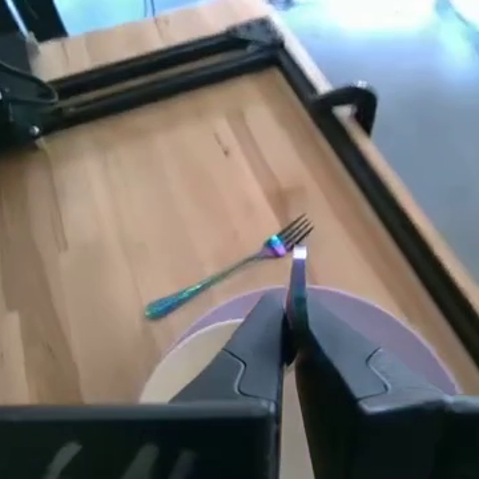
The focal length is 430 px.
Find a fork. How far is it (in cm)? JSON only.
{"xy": [282, 241], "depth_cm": 43.1}
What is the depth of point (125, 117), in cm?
53.8
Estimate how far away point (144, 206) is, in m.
0.468
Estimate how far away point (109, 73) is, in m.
0.558
